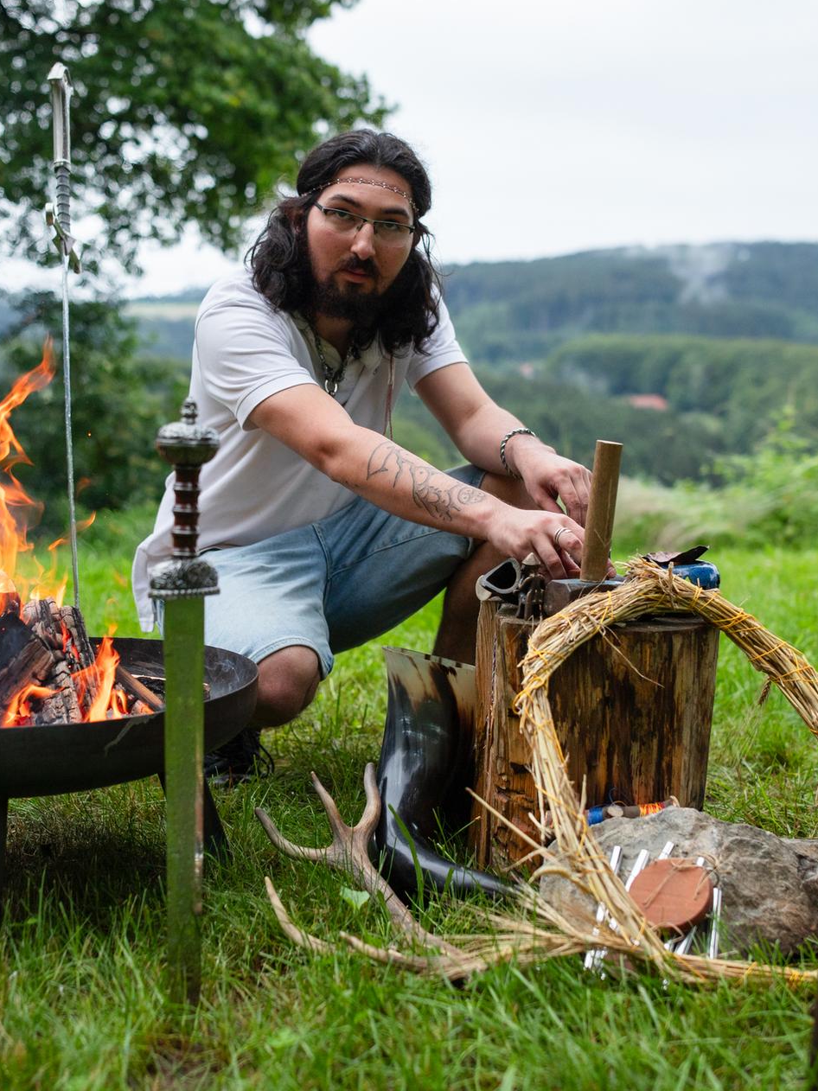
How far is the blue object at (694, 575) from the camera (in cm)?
242.8
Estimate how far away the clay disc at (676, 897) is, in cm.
192.4
